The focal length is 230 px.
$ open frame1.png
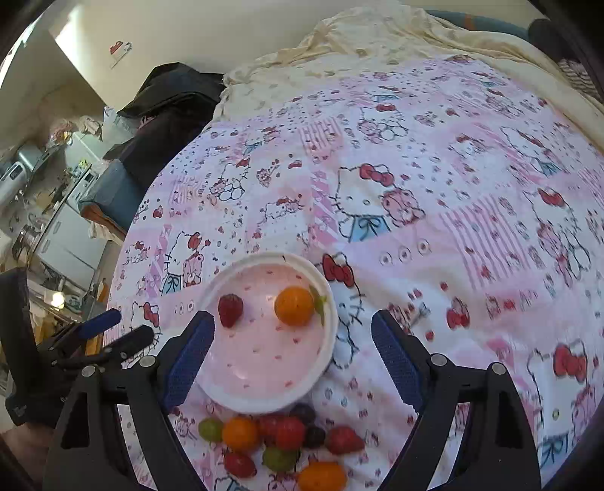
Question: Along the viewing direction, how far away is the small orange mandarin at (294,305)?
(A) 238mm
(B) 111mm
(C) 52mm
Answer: A

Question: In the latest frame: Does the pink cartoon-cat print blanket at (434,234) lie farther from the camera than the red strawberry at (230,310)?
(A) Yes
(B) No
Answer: B

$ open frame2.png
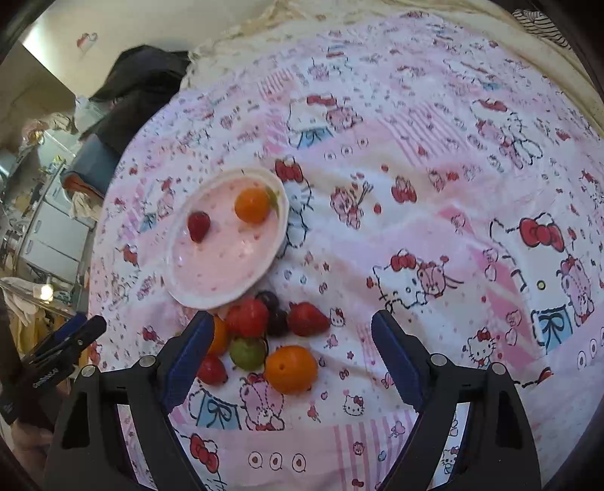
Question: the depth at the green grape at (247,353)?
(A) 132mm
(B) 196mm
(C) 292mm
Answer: B

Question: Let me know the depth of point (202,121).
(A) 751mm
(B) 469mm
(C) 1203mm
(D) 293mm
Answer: B

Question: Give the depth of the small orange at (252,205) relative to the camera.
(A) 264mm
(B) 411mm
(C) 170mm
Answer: A

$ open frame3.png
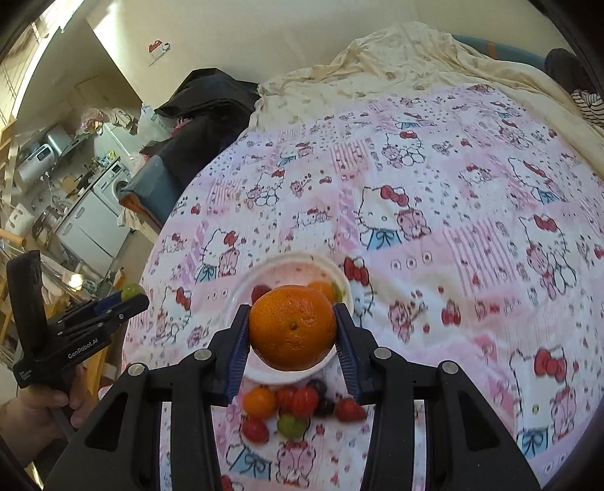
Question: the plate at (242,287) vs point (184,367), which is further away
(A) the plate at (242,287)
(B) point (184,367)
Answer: A

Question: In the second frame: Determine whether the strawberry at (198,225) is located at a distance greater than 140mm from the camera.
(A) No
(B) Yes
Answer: B

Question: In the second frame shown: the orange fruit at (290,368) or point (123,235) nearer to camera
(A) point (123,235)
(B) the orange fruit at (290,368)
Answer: B

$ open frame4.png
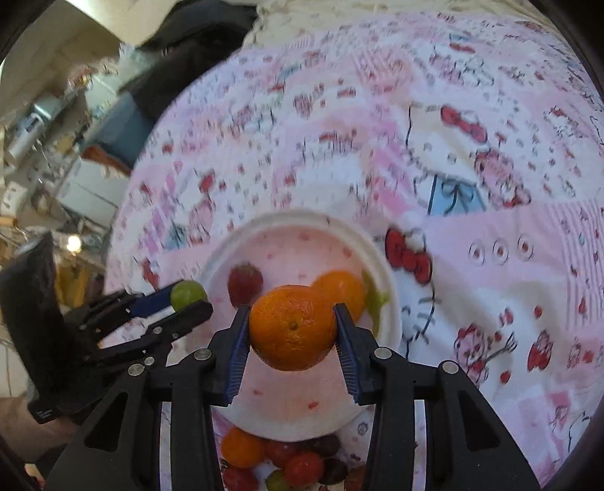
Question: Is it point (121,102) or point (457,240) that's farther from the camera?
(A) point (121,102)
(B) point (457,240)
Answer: A

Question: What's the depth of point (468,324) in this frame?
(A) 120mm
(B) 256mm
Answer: A

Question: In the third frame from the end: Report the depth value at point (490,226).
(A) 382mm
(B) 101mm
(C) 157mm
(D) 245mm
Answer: C

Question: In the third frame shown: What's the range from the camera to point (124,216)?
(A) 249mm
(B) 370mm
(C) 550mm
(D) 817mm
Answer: D

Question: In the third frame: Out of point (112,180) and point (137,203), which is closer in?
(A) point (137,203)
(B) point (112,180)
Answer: A

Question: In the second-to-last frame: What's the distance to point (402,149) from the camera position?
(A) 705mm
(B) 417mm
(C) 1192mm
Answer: B

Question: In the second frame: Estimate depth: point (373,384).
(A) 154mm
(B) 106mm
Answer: A

